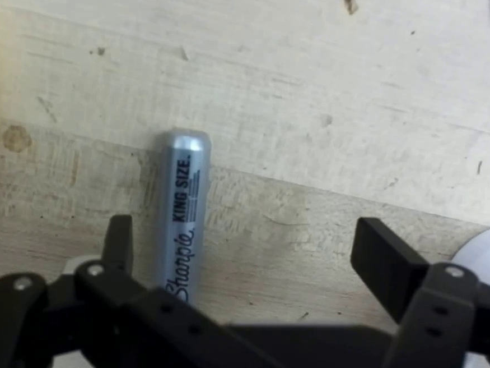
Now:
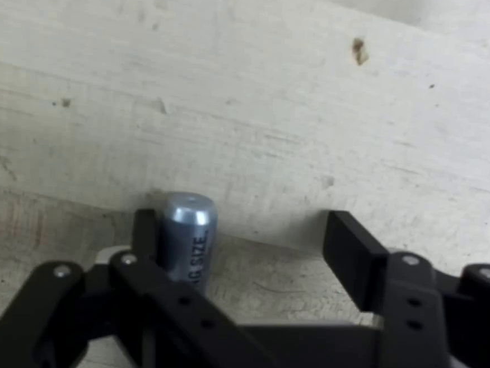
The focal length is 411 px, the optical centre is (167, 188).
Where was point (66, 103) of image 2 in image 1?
[101, 51]
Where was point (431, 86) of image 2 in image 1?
[412, 33]
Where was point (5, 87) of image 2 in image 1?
[50, 38]
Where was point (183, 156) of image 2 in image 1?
[202, 99]
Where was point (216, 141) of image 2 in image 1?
[229, 84]
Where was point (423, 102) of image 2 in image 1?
[406, 47]
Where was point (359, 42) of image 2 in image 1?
out of view
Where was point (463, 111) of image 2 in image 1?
[441, 54]
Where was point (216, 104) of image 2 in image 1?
[229, 50]
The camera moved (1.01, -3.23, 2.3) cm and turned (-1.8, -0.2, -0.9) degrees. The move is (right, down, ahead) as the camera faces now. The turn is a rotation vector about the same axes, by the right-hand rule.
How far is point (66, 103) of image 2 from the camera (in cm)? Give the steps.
Same point in image 1: (101, 51)
Lens distortion: small
Without the rotation = (101, 51) rotated by (1.8, 0.2, 0.9) degrees = (104, 36)
Parallax in y = 36 - 103 = -67 px
Pixels from centre = 36 - 188 = -152 px
Depth = (focal length * move down - pixels from centre * move ahead) / parallax = (411 * (-3.23) - (-152) * 2.3) / (-67) = (-1327.53 - (-349.6)) / (-67) = -977.93 / (-67) = 14.6 cm
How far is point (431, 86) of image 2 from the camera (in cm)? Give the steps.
Same point in image 1: (412, 33)
Lens distortion: small
Without the rotation = (412, 33) rotated by (1.8, 0.2, 0.9) degrees = (420, 22)
Parallax in y = 22 - 86 = -64 px
Pixels from centre = 22 - 188 = -166 px
Depth = (focal length * move down - pixels from centre * move ahead) / parallax = (411 * (-3.23) - (-166) * 2.3) / (-64) = (-1327.53 - (-381.8)) / (-64) = -945.73 / (-64) = 14.8 cm
